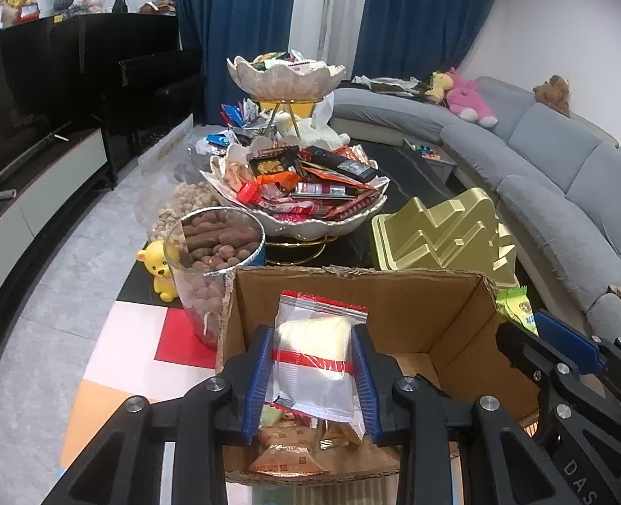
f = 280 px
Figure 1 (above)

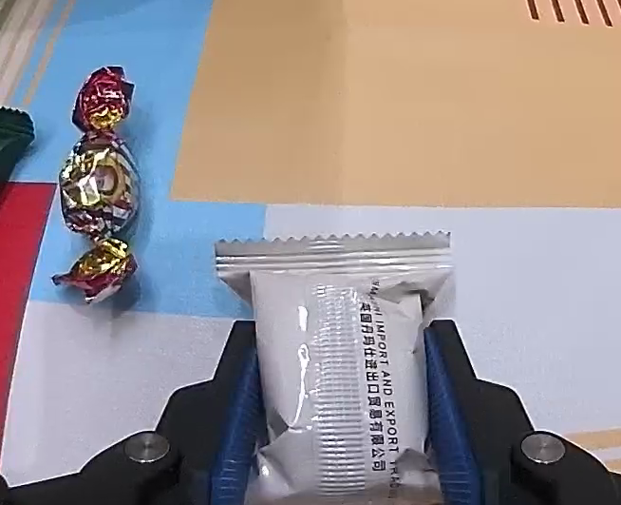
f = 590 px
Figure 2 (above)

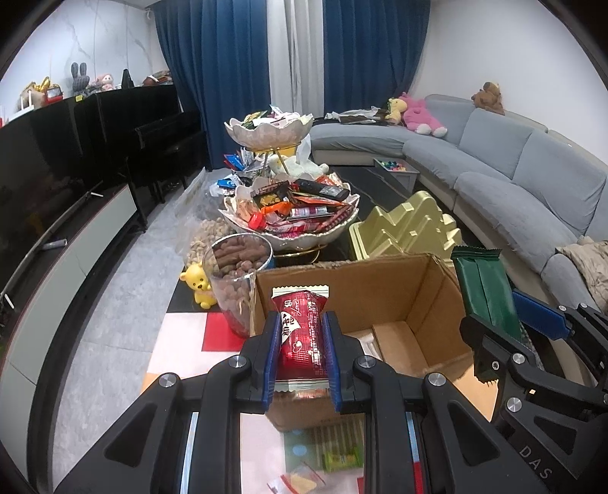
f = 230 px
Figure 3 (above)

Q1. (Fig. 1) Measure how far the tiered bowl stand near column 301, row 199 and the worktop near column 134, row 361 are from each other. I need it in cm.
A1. 30.3 cm

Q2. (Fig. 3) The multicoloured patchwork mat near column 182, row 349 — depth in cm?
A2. 33.7 cm

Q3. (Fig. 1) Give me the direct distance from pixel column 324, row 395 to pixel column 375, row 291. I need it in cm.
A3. 13.5 cm

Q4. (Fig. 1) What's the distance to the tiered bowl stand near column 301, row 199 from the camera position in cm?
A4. 36.5 cm

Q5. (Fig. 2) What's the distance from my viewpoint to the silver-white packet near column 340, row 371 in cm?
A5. 10.6 cm

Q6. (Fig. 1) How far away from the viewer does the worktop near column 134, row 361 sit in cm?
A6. 27.2 cm

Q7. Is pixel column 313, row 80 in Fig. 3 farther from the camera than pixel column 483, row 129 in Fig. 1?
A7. yes

